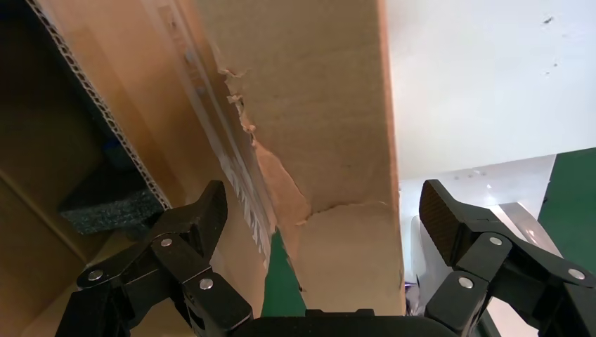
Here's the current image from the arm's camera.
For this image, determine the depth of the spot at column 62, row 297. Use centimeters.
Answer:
approx. 38.3 cm
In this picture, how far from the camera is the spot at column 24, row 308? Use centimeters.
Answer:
approx. 34.4 cm
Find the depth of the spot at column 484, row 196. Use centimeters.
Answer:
approx. 89.6 cm
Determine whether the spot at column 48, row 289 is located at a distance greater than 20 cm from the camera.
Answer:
yes
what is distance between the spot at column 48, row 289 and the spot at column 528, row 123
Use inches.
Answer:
approx. 24.4 in
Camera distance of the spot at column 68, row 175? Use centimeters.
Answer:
approx. 42.0 cm
